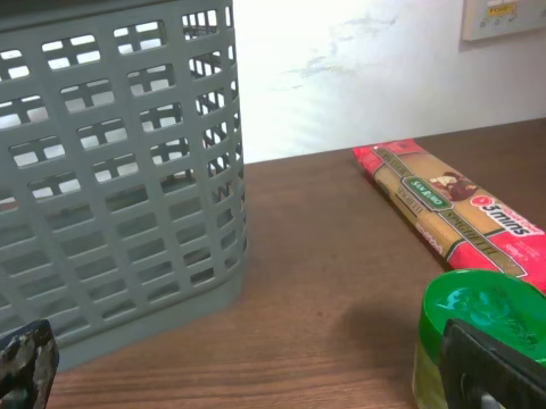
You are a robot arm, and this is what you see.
(1) Left of the end effector or right of it, where's the container at [485, 297]?
Solution: Hmm, right.
(2) how far forward must the claw go to be level with the container at [485, 297]
In cm, please.
Solution: Approximately 9.0 cm.
